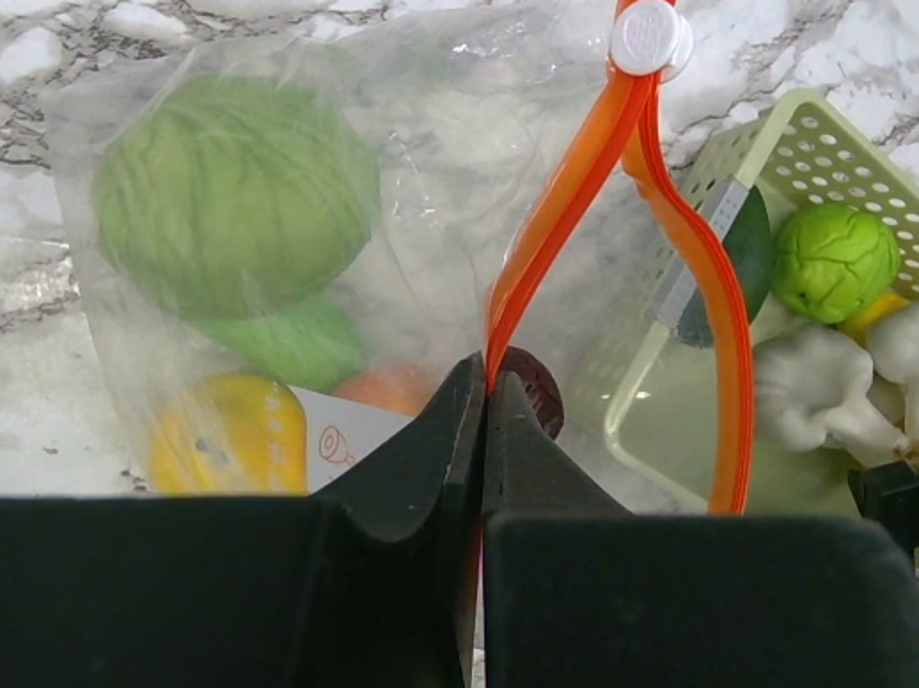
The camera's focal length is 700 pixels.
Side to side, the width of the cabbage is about 12 cm.
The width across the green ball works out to 7 cm.
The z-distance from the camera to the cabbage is 30 cm.
